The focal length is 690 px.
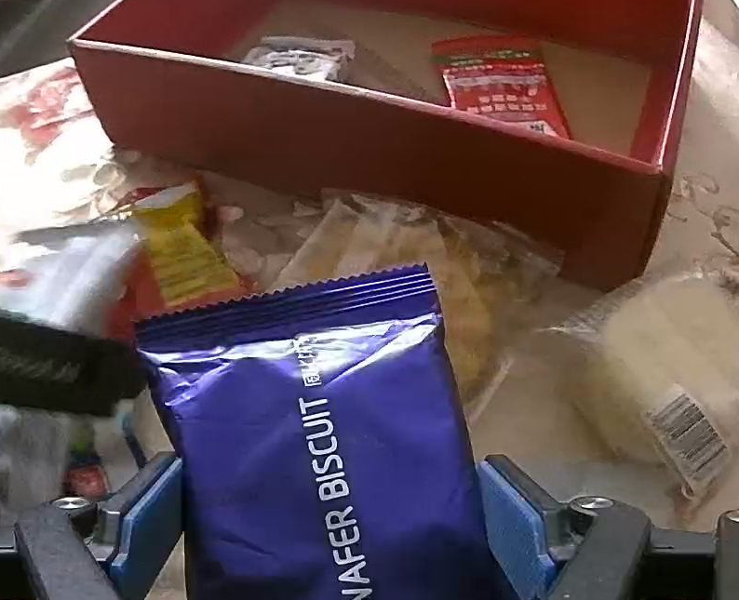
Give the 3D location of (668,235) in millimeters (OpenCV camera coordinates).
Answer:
(129, -28, 279)

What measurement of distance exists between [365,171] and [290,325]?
0.470 feet

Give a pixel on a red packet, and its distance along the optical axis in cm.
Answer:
(503,87), 32.9 cm

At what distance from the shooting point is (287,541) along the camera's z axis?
12.1cm

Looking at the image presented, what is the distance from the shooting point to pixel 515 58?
347 millimetres

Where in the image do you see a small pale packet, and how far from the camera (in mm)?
(298,55), 350 mm

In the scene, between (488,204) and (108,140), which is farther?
(108,140)

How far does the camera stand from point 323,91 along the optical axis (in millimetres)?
250

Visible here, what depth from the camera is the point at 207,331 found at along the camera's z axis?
5.67 inches

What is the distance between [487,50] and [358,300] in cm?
25.5

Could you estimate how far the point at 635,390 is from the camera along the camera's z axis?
7.88 inches

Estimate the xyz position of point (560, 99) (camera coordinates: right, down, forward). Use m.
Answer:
(0.098, -0.102, 0.335)

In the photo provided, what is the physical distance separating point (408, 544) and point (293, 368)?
4.2cm

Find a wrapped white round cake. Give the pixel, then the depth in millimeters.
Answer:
(684, 353), 201 millimeters

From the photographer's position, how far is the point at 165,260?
265 mm

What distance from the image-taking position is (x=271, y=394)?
135 mm

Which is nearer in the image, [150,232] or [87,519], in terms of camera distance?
[87,519]

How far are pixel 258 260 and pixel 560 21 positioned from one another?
0.717 feet

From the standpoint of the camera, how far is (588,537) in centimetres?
8.5

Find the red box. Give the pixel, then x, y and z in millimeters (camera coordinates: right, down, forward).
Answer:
(386,139), at (7, -60, 255)

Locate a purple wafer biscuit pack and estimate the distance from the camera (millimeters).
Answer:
[330, 427], 131 millimeters

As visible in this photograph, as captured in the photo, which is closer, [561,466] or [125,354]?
[125,354]
